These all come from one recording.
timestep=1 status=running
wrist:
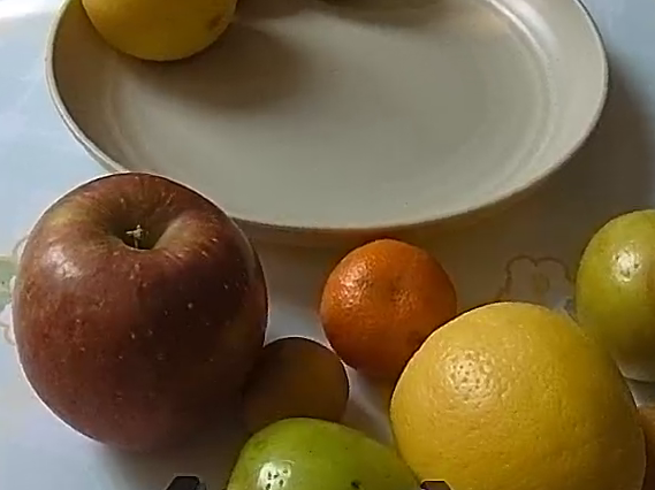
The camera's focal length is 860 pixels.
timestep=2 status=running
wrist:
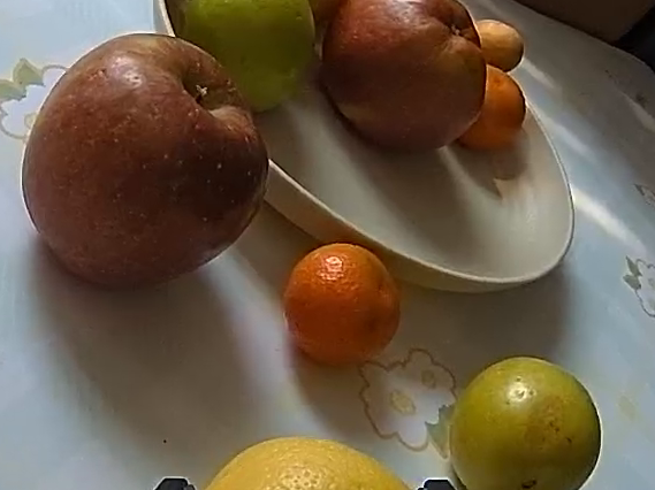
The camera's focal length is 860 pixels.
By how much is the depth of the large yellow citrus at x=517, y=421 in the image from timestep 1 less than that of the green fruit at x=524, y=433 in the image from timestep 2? 6.4 cm
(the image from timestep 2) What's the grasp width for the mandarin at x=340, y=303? 3.4 cm
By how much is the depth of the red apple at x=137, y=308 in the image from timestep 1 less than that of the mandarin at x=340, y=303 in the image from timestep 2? 6.0 cm
